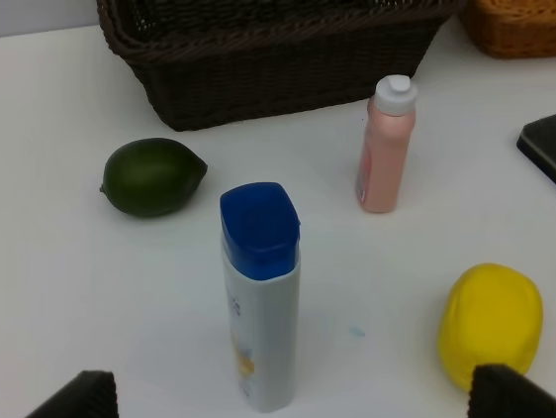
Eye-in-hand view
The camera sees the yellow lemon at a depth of 36 centimetres.
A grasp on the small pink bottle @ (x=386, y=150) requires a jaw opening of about 3 centimetres.
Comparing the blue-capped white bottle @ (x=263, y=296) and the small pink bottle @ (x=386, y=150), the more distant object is the small pink bottle.
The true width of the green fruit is 7 centimetres.
